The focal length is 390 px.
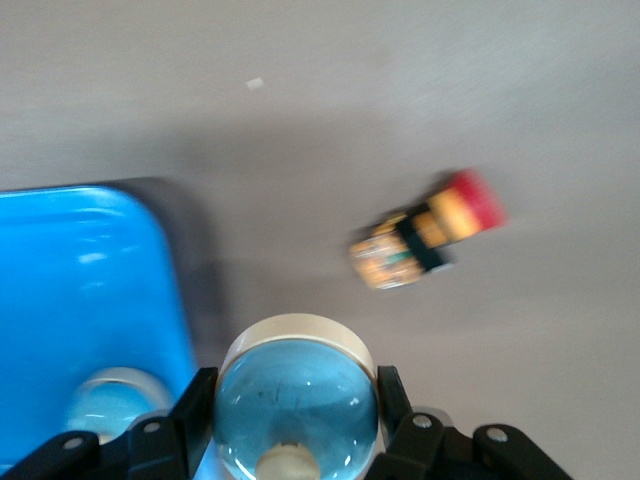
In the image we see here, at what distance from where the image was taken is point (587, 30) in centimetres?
20.1

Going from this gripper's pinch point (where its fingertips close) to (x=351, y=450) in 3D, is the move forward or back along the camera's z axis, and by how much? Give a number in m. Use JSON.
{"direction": "back", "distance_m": 0.042}

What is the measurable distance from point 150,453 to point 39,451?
3.1cm

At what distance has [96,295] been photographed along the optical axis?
0.850 feet

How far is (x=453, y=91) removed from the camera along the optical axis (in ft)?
0.699

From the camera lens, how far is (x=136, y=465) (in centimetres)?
9.0

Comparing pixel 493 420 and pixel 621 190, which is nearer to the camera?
pixel 621 190

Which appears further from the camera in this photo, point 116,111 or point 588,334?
point 588,334

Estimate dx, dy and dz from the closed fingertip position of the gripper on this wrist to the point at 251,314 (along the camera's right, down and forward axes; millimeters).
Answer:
(-37, -10, 99)

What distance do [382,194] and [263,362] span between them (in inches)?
5.43

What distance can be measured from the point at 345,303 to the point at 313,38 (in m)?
0.160

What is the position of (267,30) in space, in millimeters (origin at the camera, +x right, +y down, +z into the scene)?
(-30, -114, 208)

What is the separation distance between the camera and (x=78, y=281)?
25.6 cm

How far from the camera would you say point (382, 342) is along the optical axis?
0.265m

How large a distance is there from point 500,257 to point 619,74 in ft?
0.381

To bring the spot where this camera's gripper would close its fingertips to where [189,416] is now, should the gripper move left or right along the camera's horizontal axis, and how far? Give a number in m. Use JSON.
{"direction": "left", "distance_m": 0.031}

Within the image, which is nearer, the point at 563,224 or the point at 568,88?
the point at 568,88

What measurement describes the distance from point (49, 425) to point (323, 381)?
0.964 ft

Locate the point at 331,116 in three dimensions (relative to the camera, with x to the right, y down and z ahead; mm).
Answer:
(5, -71, 220)

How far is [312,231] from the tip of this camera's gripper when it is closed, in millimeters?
103

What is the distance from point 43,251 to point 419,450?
0.262 metres

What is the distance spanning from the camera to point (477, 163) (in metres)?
0.224

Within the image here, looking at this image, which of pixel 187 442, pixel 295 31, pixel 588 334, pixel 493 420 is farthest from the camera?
pixel 493 420

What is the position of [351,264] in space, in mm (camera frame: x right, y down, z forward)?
(19, 15, 248)

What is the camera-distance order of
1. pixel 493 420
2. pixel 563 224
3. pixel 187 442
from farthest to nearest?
pixel 493 420
pixel 563 224
pixel 187 442

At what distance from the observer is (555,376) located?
0.267m

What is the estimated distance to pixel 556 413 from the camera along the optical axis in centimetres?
27.7
